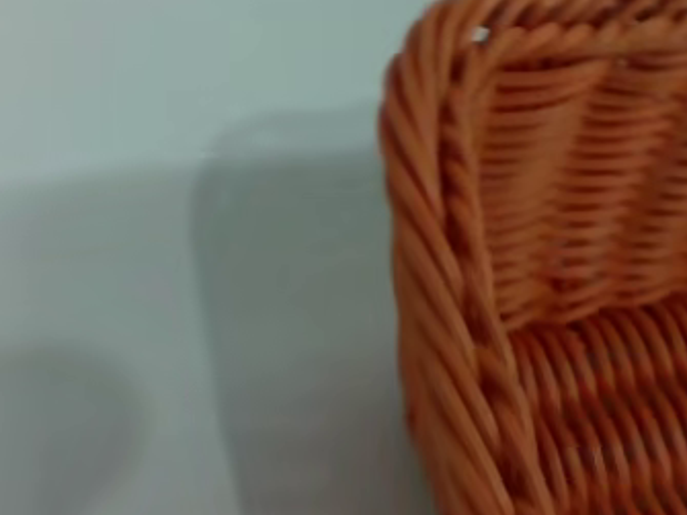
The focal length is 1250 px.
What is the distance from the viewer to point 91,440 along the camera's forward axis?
0.277 metres

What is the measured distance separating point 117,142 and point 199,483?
0.288 feet

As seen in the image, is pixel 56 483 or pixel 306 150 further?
pixel 306 150

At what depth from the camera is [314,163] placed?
32.1 centimetres

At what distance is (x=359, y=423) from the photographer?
0.295 meters

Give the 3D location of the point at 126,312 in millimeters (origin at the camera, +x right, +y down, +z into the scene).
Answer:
(-51, 13, 291)

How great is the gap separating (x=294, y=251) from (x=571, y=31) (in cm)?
9.9

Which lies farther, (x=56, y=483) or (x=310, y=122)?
(x=310, y=122)

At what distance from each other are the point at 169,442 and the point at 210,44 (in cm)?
10.9

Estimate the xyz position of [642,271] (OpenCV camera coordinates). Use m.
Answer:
(0.072, 0.003, 0.308)

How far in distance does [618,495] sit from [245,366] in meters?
0.090

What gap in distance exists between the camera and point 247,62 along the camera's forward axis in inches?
12.93

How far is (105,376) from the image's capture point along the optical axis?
0.284 meters

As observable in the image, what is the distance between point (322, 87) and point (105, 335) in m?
0.092

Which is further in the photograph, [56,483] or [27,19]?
[27,19]

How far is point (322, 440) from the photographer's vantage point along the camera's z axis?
29.1 centimetres

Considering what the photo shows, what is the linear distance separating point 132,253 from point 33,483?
0.059 m

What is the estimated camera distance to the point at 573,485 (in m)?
0.290

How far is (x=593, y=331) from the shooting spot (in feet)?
1.016

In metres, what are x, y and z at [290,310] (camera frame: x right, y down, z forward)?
(-0.013, 0.013, 0.301)

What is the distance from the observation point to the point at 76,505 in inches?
10.66
